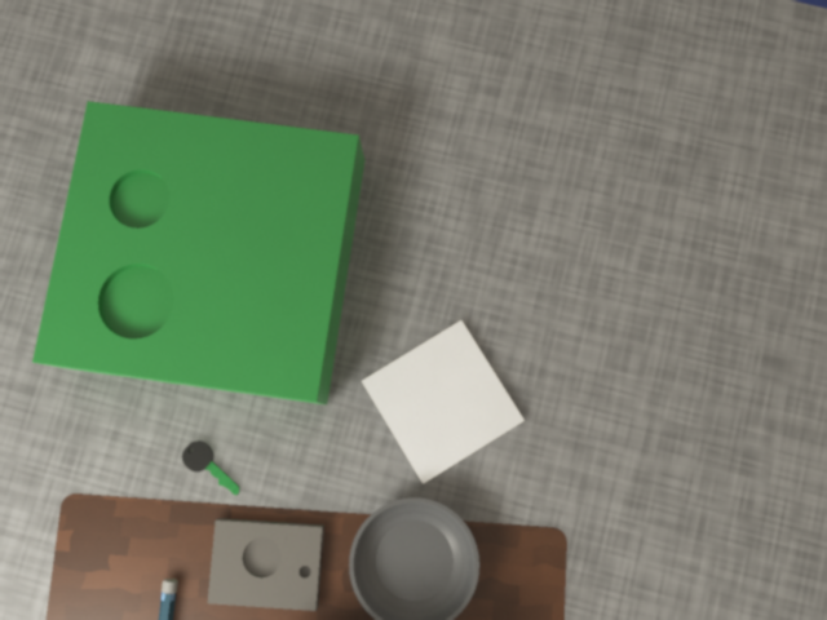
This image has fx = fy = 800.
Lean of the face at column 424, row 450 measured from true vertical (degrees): 90
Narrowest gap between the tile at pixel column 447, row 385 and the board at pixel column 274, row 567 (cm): 7.4
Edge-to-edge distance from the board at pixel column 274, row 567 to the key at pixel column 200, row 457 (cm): 1.7
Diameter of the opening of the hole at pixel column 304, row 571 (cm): 0.8
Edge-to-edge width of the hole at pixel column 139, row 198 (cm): 4.2
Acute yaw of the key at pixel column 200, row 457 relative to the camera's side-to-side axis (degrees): 42
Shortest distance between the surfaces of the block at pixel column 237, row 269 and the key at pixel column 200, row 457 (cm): 3.8
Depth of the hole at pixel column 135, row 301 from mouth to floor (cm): 0.8
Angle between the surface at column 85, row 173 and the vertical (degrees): 90
